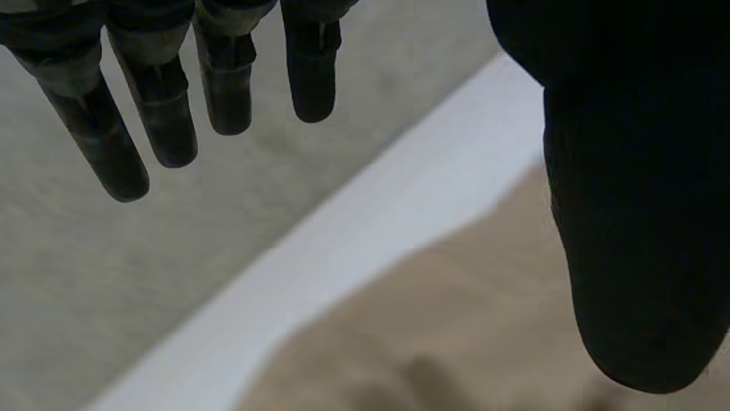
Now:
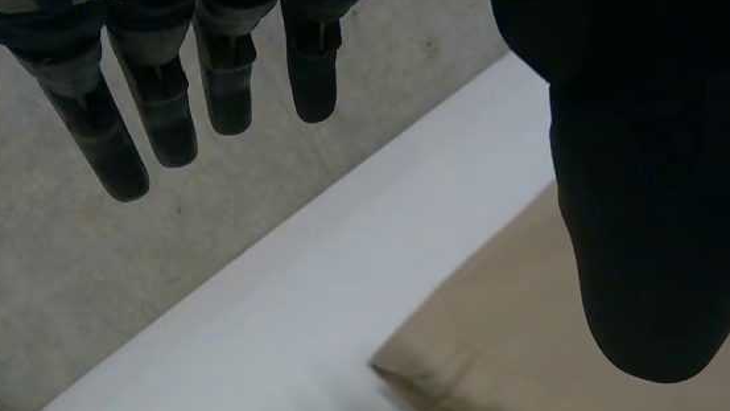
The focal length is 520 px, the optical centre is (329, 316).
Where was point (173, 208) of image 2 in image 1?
[131, 259]
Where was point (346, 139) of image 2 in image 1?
[310, 178]
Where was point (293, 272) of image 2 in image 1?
[264, 324]
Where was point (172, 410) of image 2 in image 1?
out of view
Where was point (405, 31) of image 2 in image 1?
[363, 67]
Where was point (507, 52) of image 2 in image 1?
[466, 83]
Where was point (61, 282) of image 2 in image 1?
[11, 346]
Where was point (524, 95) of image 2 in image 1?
[490, 127]
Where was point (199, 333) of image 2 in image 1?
[166, 395]
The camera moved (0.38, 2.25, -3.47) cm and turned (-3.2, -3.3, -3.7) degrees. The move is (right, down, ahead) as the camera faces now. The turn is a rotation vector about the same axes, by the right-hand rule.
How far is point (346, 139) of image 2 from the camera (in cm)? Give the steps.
Same point in image 1: (310, 178)
Lens distortion: small
With the camera's turn undone = (310, 178) rotated by (3.2, 3.3, 3.7) degrees = (350, 146)
Shift in y = 146 - 139 = 7 px, too small to triangulate
Depth by eye ≈ 73.1 cm
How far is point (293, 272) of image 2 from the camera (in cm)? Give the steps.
Same point in image 1: (264, 324)
Lens distortion: small
With the camera's turn undone = (264, 324) rotated by (3.2, 3.3, 3.7) degrees = (295, 292)
Shift in y = 292 - 272 = 20 px
Pixels from centre = 292 - 316 = -24 px
Depth = (focal length · move down - pixels from centre · move ahead) / shift = (520 · 2.25 - (-24) · (-3.47)) / 20 = (1170 - 83.28) / 20 = 1086.72 / 20 = 54.3 cm
